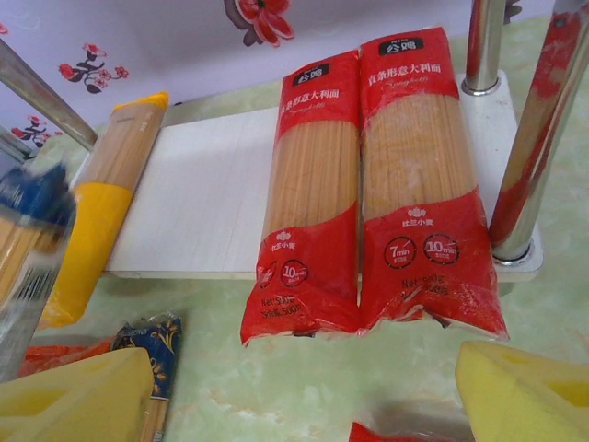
Query: In this photo, is the gripper on the left or the right side of the red spaghetti pack at [428, 261]?
Result: left
Query: right or left: where does the shelved red pack at [306, 290] have to go to get to the red spaghetti pack at [428, 261]?
Result: right
Query: Does 7 inches of forward motion undershoot the red spaghetti pack at [428, 261], in terms of where the gripper's fingertips end up? Yes or no?
Result: no
